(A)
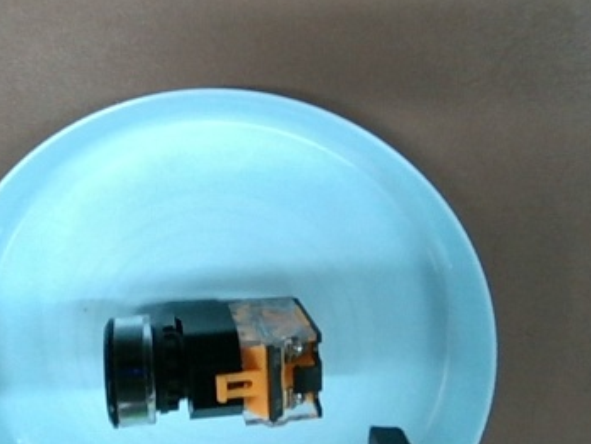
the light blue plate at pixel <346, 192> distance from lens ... 21.4 cm
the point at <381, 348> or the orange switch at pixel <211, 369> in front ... the orange switch at pixel <211, 369>
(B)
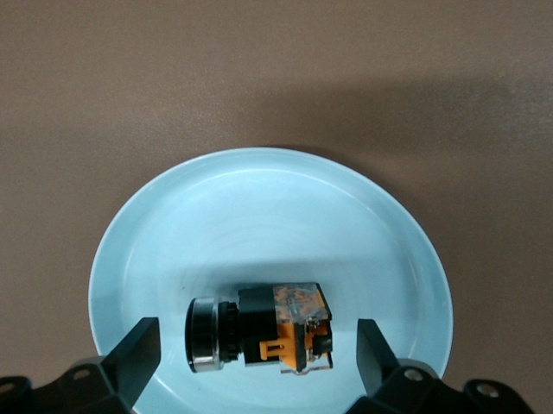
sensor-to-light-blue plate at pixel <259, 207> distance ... 16.4 cm
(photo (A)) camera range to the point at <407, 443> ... 14.6 cm
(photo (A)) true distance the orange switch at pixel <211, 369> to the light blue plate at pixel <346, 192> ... 7.0 cm
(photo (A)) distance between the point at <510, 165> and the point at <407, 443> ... 11.5 cm
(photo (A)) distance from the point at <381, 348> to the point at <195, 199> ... 8.2 cm
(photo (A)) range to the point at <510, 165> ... 22.7 cm
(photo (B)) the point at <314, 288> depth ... 17.0 cm
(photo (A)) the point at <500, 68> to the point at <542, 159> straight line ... 3.4 cm
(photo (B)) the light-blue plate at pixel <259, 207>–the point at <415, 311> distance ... 9.5 cm
